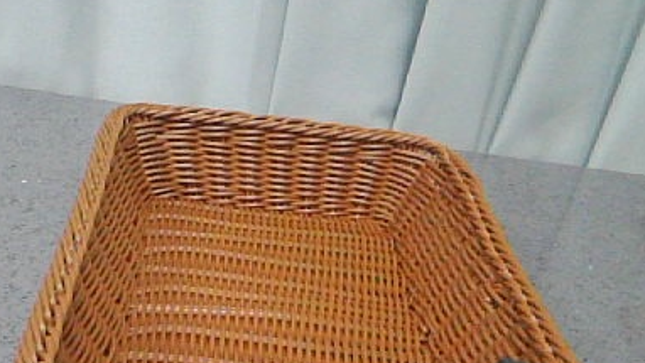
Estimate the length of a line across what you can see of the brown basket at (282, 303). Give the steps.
Real span ≈ 24.4 cm
Edge pixels: (37, 303), (564, 342)
Span in pixels = √((564 - 37)² + (342 - 303)²) = 528 px
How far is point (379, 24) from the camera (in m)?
0.708
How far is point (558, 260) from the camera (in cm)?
60.9
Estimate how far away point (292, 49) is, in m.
0.717
